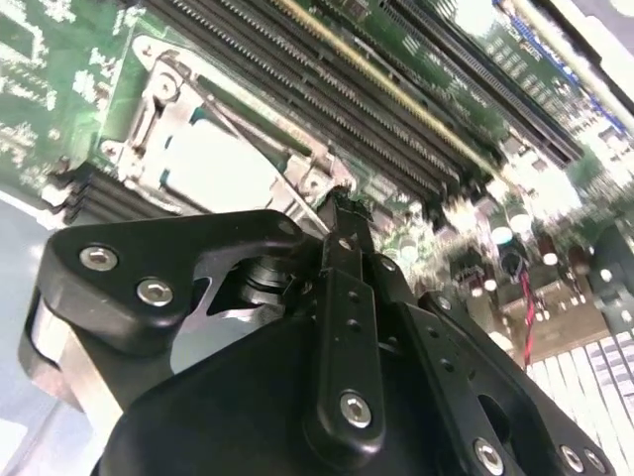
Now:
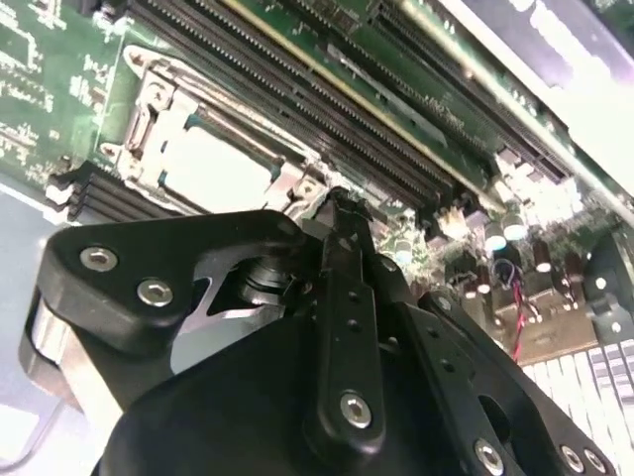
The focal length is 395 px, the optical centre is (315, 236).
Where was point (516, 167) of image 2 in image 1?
[520, 155]
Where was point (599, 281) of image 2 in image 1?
[604, 273]
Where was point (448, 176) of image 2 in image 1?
[455, 165]
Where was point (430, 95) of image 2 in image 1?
[436, 83]
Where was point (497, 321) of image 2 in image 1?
[504, 320]
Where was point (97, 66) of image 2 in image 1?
[104, 60]
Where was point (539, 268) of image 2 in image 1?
[546, 259]
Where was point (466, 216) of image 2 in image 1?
[474, 204]
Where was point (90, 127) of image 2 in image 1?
[92, 125]
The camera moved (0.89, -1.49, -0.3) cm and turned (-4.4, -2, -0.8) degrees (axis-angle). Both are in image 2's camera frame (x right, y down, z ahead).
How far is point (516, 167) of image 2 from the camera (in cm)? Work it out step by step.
Match in image 1: (520, 155)
Lens distortion: small
Without the rotation = (520, 155) rotated by (4.4, 2, 0.8) degrees = (543, 124)
Disparity in y = 124 - 167 = -43 px
Pixels from centre = 124 - 236 = -112 px
Depth = (focal length · move down - pixels from centre · move ahead) / disparity = (395 · (-1.49) - (-112) · (-0.3)) / (-43) = (-588.55 - 33.6) / (-43) = -622.15 / (-43) = 14.5 cm
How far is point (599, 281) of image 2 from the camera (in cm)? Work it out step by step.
Match in image 1: (604, 273)
Lens distortion: small
Without the rotation = (604, 273) rotated by (4.4, 2, 0.8) degrees = (624, 247)
Disparity in y = 247 - 281 = -34 px
Pixels from centre = 247 - 236 = 11 px
Depth = (focal length · move down - pixels from centre · move ahead) / disparity = (395 · (-1.49) - 11 · (-0.3)) / (-34) = (-588.55 - (-3.3)) / (-34) = -585.25 / (-34) = 17.2 cm
